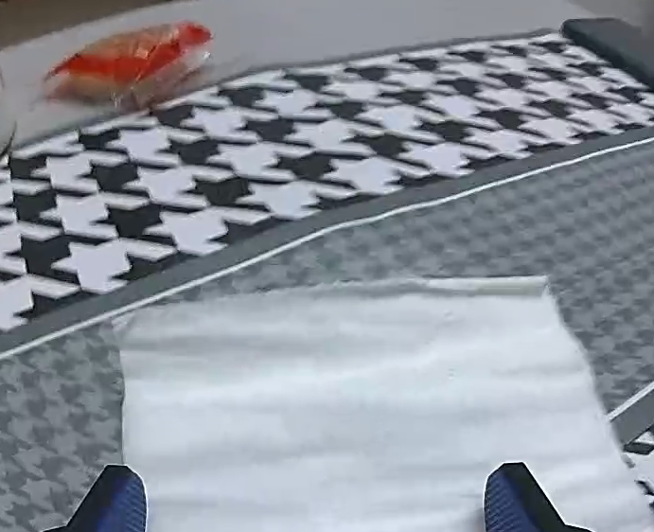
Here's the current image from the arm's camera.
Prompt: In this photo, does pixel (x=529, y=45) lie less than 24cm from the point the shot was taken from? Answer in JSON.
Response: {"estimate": false}

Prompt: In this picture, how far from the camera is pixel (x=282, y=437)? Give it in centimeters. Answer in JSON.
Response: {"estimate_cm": 13.1}

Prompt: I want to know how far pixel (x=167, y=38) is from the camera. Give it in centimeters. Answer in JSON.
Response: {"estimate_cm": 27.2}

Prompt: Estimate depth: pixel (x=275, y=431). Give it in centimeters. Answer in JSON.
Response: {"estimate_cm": 13.2}

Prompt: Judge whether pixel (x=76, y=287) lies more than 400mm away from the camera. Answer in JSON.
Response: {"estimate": false}

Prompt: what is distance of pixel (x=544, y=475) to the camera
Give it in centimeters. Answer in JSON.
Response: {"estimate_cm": 12.8}

